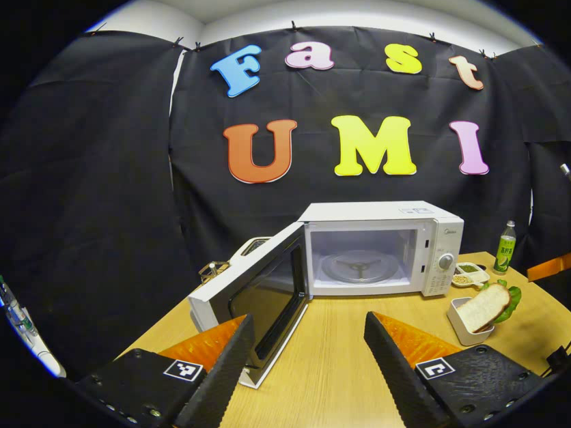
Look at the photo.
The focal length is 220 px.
Query: Is the table at (329,386) in front of the microwave at (380,250), as seen from the camera? Return a boolean.
Result: true
Query: In this picture, how far from the camera is the spot at pixel (412,364) (centimetres)? Leave out the unit.
Result: 6.4
Query: What's the z-distance of the spot at pixel (230,308) from the camera (centimetres)? Leave out the unit.
Result: 20.3
Query: Quick one: depth of the spot at pixel (154,196) (centimetres)? Leave out the unit.
Result: 76.0
Query: is the spot at pixel (358,357) more distant from the lens than the spot at pixel (333,136)
Return a boolean.
Result: false
Query: How far does the camera sit from the spot at pixel (297,199) (centimetres)? Leave out the unit.
Result: 83.6
Query: Depth reading at the spot at pixel (427,258) (centimetres)? Leave out the unit.
Result: 41.3
